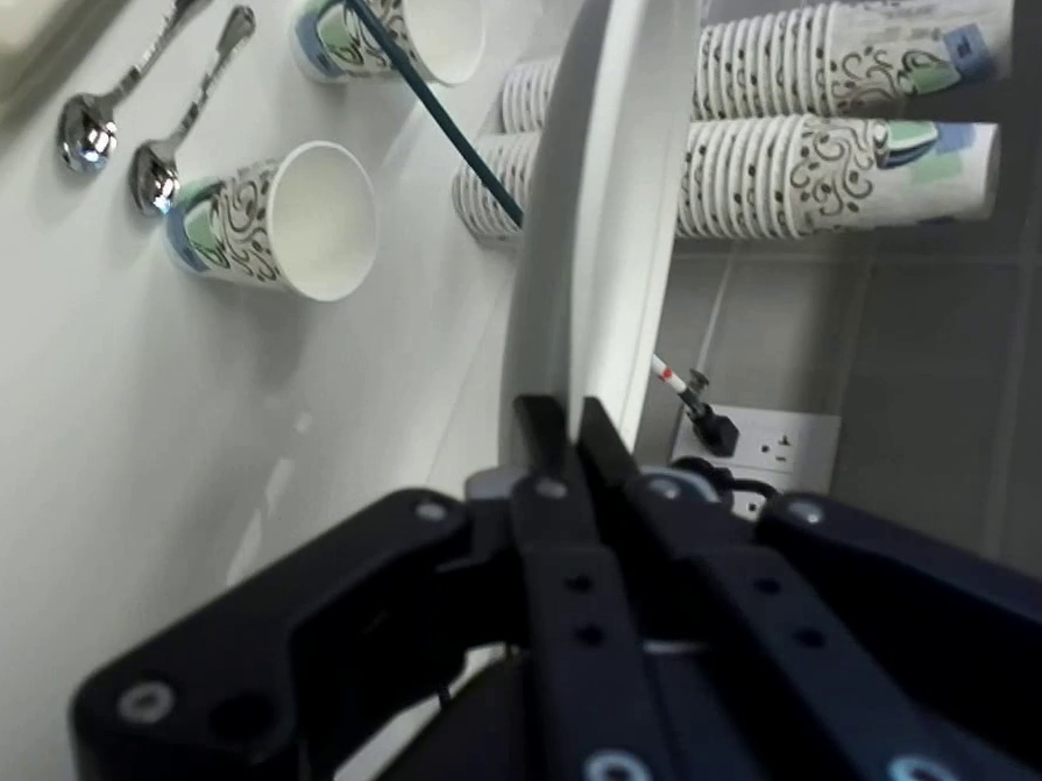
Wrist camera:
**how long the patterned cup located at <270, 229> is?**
4.6 inches

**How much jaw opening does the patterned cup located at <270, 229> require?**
2.8 inches

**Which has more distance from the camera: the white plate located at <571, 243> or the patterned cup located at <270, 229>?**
The patterned cup

